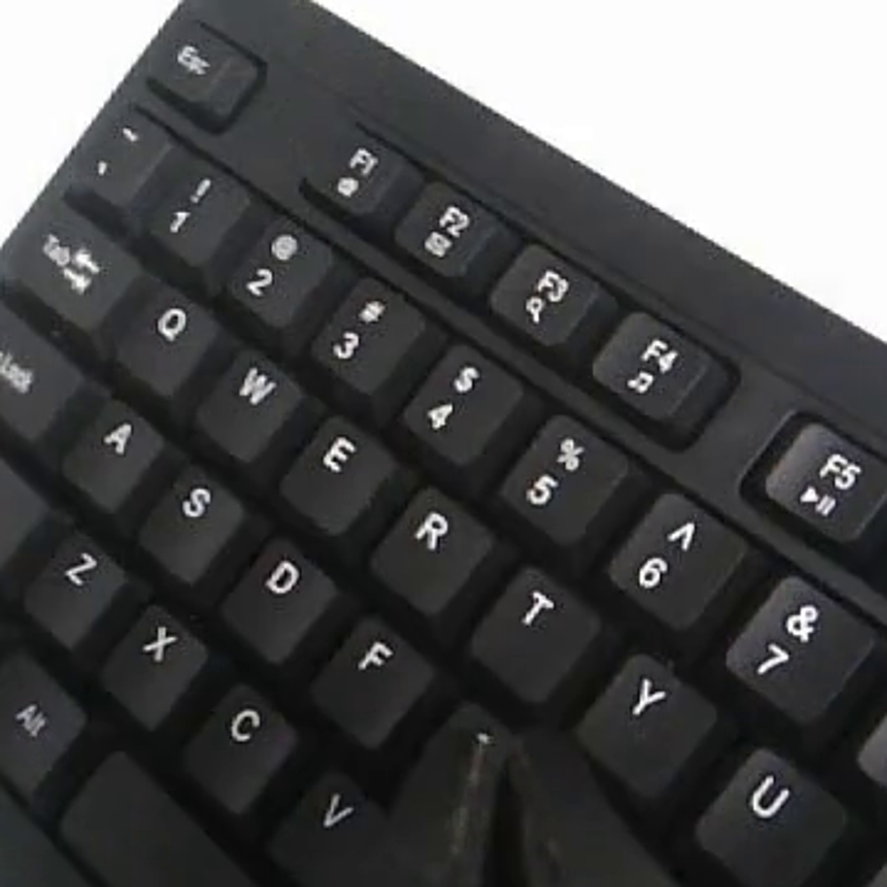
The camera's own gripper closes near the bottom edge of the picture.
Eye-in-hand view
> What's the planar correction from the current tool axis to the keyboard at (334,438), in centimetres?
left: 2.3 centimetres, then up: 2.6 centimetres
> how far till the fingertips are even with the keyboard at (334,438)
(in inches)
2.8 inches
